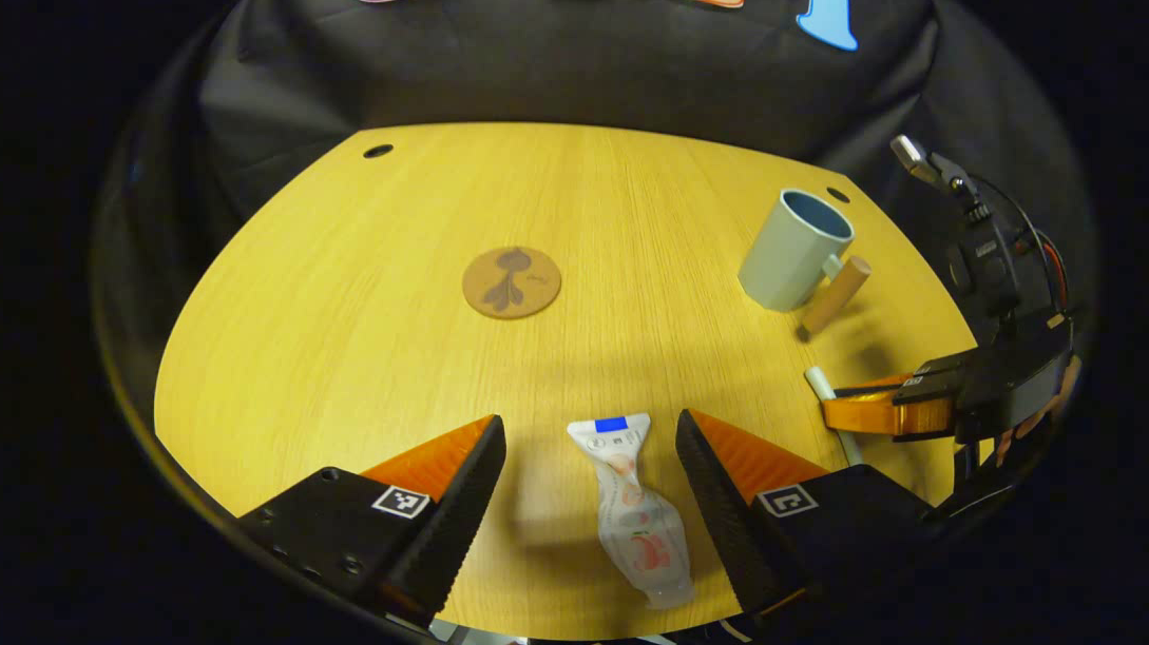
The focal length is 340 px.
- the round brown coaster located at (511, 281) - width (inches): 3.3
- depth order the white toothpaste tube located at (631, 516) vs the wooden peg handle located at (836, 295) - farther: wooden peg handle
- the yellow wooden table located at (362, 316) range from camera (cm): 23.0
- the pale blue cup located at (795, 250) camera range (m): 0.238
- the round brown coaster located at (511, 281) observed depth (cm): 27.6
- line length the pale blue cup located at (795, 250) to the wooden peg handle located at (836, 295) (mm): 56
